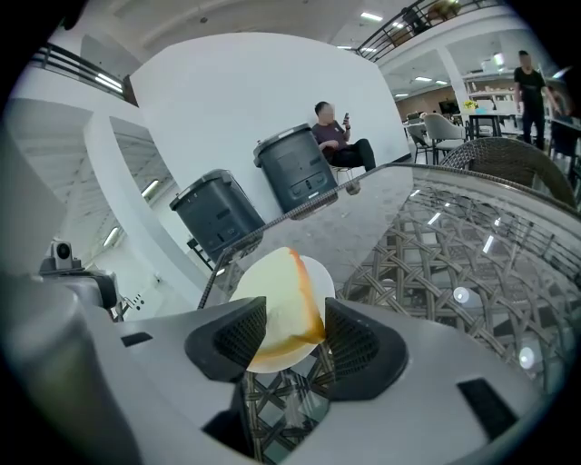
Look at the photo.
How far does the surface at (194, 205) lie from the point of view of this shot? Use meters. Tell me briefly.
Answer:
Looks like 0.928 m.
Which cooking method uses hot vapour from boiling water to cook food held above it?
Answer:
Steaming
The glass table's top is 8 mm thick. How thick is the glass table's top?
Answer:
The glass table's top is 8 mm thick.
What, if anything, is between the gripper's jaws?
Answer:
A pale piece of what looks like bread with a golden-brown edge is between the jaws.
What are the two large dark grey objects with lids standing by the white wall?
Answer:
They look like large plastic bins.
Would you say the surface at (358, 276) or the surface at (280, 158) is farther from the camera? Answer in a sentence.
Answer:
The farther one is the surface at (280, 158).
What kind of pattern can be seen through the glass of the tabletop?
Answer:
A criss-cross woven lattice
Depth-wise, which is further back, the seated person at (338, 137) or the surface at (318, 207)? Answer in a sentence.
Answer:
That's the seated person at (338, 137).
